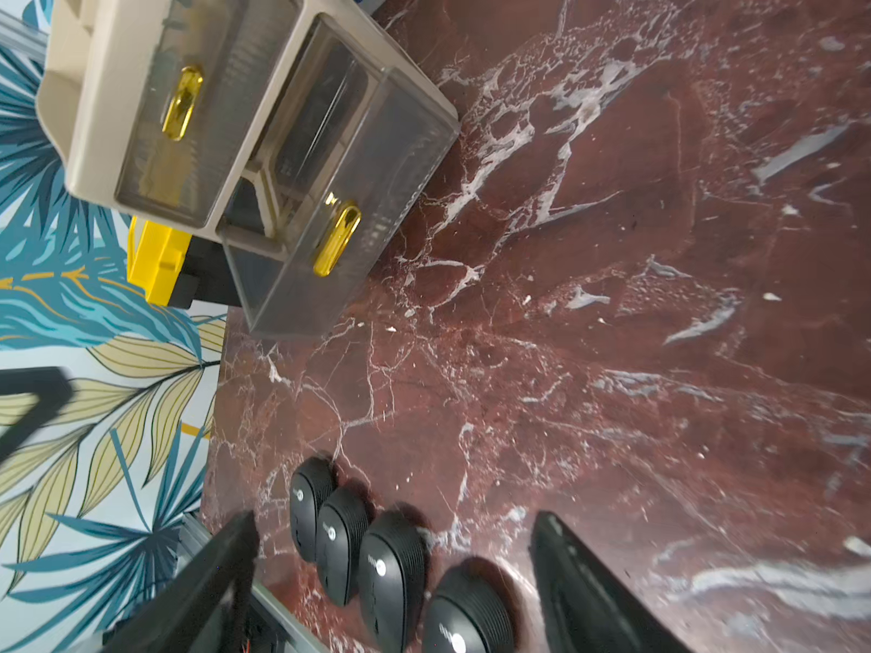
In a selfie-style mirrored version of this photo, is the beige organiser at column 252, row 123 on the left side?
No.
Poking the beige organiser at column 252, row 123 so it moves away from the image's vertical centre line: left or right side?
Right.
